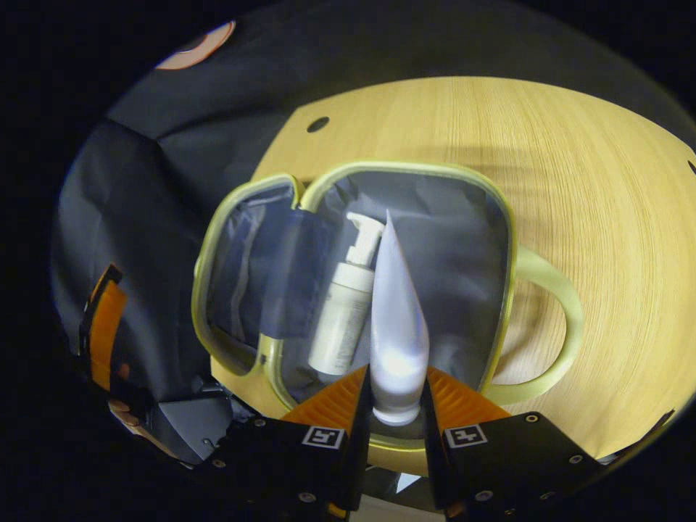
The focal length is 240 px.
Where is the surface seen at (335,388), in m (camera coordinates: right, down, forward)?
(-0.010, 0.079, 0.110)

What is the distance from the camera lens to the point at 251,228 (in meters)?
0.37

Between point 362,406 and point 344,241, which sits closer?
point 362,406

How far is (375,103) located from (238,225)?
1.172 ft

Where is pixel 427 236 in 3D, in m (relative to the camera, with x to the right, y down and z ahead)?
(0.085, -0.030, 0.242)

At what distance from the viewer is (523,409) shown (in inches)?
5.60

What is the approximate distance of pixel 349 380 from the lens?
0.391 feet

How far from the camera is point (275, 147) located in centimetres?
47.0

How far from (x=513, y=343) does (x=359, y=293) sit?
0.17 m

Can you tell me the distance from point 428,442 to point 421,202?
250mm

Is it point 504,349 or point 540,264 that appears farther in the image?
point 504,349

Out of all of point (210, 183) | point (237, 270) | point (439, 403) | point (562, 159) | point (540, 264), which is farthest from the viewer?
point (210, 183)

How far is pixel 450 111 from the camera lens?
0.874 ft

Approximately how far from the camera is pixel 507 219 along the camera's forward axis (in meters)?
0.15

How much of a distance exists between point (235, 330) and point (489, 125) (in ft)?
1.69

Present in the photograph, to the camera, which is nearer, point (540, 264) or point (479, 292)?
point (540, 264)

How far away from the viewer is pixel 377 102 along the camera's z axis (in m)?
0.34

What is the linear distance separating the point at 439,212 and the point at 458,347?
0.16 m

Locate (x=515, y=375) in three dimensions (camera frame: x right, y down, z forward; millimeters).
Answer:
(169, 139, 168)

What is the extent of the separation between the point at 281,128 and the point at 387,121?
0.34 metres

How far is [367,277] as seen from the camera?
0.22 metres

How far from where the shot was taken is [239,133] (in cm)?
47.6

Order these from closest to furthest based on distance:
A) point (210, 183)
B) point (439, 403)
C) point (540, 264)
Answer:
point (439, 403)
point (540, 264)
point (210, 183)
